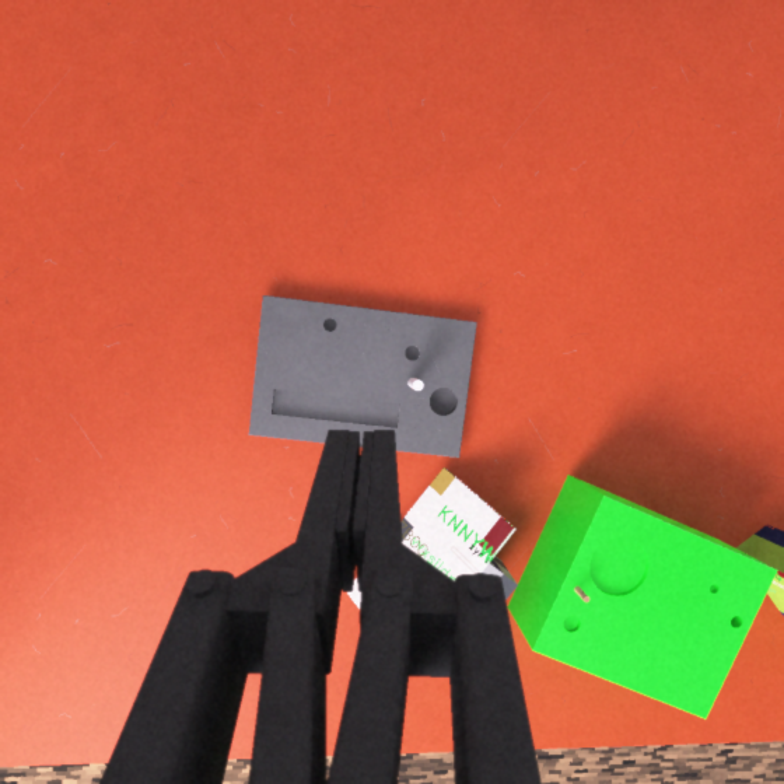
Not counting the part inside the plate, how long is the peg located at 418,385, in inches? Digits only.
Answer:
1.4
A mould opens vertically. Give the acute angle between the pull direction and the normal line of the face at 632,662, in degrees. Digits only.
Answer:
0
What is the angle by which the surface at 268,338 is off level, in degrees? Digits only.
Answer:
0
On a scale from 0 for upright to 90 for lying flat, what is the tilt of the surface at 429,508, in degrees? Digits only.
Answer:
48
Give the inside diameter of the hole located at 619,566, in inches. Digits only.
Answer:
1.7
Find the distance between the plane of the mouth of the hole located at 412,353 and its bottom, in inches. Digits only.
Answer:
0.2
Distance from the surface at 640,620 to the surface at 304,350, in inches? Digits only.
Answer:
12.1
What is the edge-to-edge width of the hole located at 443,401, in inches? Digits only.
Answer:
0.9
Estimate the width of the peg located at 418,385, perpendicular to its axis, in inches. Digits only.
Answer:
0.3
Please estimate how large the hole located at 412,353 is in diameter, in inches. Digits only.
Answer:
0.5
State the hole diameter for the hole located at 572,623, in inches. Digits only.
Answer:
0.5
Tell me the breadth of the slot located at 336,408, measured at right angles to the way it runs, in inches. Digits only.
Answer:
0.7
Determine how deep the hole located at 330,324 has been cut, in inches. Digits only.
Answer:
0.2
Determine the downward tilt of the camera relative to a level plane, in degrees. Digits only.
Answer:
85
